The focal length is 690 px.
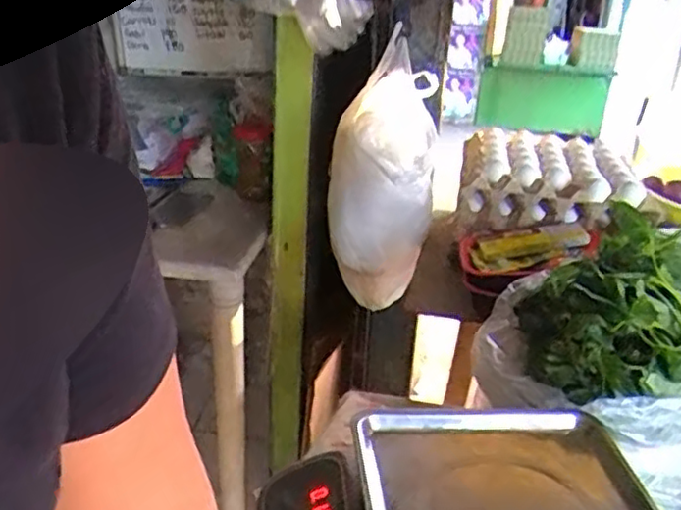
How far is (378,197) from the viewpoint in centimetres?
103.8

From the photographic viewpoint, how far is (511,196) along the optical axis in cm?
101.8

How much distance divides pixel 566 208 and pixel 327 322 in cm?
60.1

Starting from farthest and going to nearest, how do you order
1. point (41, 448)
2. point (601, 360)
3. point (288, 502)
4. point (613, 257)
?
1. point (613, 257)
2. point (601, 360)
3. point (288, 502)
4. point (41, 448)

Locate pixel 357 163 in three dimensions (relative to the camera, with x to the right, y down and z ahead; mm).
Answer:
(27, -144, 1085)

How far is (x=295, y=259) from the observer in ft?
4.626

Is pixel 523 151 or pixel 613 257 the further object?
pixel 523 151

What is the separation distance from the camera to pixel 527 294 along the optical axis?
0.819 meters

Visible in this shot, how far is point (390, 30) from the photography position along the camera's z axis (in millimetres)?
1170

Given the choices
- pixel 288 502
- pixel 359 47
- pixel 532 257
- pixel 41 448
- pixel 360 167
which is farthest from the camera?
pixel 359 47

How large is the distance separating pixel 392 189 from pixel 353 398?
0.307 metres

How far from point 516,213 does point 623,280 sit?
0.313m

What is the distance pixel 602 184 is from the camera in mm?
1021

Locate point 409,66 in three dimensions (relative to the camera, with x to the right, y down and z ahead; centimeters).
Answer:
(11.7, -31.8, 116.8)

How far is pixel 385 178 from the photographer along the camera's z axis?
40.07 inches

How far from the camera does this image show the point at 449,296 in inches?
40.41

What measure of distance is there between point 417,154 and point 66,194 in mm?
886

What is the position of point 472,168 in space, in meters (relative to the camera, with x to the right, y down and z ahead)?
(0.206, -0.135, 1.081)

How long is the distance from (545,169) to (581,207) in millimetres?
93

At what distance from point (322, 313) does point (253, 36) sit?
0.669 metres

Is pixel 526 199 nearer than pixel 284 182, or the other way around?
pixel 526 199

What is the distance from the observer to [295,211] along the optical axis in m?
1.348

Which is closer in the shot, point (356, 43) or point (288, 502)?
point (288, 502)
